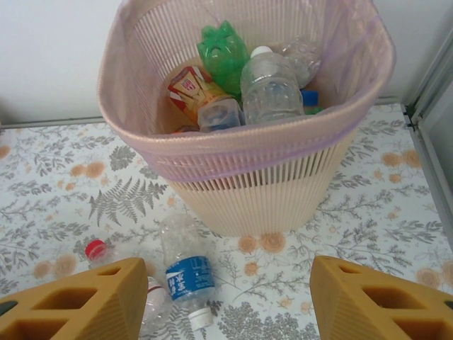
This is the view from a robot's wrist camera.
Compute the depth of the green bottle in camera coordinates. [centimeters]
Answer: Around 32.8 cm
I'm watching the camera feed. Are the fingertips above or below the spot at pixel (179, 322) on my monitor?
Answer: Above
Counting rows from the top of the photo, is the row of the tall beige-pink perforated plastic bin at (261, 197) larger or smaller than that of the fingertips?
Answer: Smaller
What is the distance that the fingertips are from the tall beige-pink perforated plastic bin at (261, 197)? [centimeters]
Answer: Around 21.9 cm
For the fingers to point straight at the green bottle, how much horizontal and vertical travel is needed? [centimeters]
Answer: Left 0.4 cm / up 5.7 cm
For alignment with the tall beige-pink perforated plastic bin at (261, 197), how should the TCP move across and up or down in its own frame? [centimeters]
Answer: Right 3.7 cm / down 9.3 cm
